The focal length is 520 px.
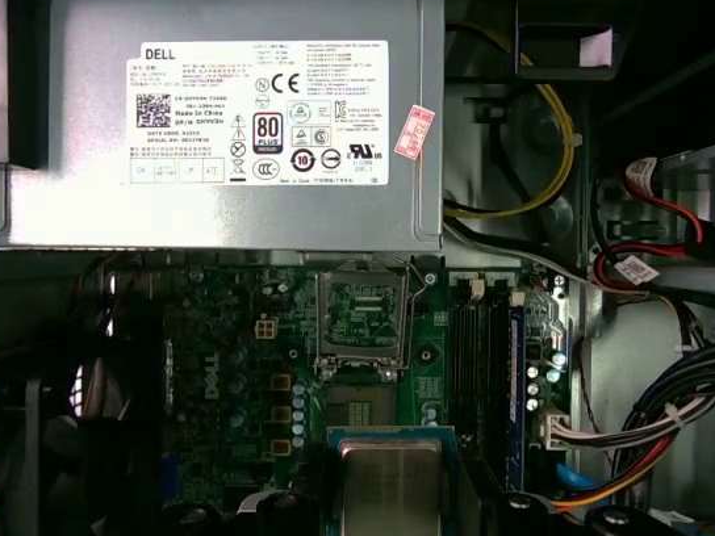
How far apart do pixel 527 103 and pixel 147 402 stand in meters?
0.259

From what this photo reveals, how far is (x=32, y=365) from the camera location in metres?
0.172

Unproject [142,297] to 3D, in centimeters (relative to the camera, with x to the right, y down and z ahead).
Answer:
(-11.0, 1.5, 26.7)

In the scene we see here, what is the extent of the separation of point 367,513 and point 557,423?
0.153m

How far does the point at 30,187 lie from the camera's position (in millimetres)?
154

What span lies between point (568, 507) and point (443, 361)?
94 millimetres

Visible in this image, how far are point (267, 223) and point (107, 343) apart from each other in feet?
0.337

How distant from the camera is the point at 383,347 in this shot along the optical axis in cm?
29.2

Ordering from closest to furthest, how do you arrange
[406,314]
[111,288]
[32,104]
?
[32,104] → [111,288] → [406,314]

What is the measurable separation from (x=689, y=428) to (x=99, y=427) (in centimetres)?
31.9

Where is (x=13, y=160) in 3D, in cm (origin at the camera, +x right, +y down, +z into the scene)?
(-9.7, -3.0, 14.5)

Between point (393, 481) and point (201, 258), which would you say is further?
point (201, 258)

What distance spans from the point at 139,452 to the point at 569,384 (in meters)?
0.230

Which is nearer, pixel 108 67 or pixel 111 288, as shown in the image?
pixel 108 67

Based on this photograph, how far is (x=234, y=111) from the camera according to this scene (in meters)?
0.152

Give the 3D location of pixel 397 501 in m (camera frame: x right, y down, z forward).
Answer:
(0.012, 0.068, 0.152)

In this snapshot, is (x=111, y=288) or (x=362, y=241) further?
(x=111, y=288)

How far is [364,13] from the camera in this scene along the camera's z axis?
150mm

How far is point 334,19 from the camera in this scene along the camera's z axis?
150mm

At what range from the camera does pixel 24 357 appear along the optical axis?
178 mm

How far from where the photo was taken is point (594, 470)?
307 millimetres

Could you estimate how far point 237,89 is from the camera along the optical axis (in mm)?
152

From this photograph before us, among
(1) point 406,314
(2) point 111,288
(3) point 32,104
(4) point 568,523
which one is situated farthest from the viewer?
(1) point 406,314
